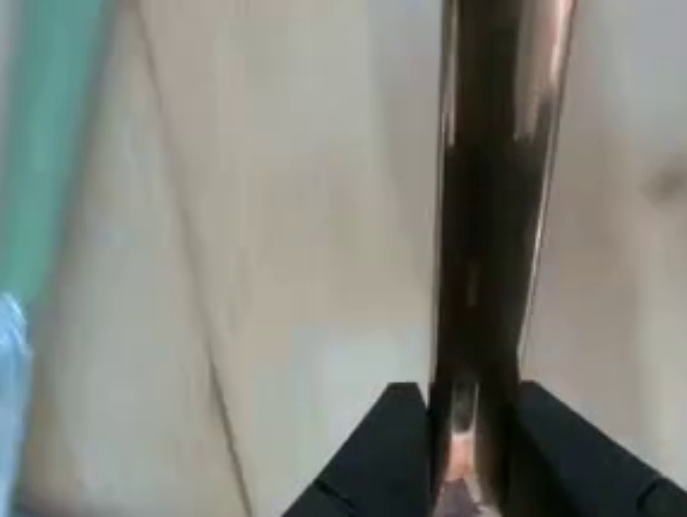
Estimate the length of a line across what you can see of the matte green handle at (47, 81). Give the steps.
Physical size ≈ 1.7 cm
Edges: (11, 75), (94, 89)
Size in pixels = √((94 − 11)² + (89 − 75)²) = 84 px
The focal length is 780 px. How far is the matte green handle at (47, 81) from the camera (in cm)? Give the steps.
Distance from the camera = focal length × physical size / size in pixels = 780 × 1.7 / 84 = 15.8 cm
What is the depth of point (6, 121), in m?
0.161
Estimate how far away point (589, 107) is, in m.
0.150
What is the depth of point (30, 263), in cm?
16.5
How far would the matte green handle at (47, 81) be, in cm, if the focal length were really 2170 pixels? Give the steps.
Distance from the camera = focal length × physical size / size in pixels = 2170 × 1.7 / 84 = 43.9 cm
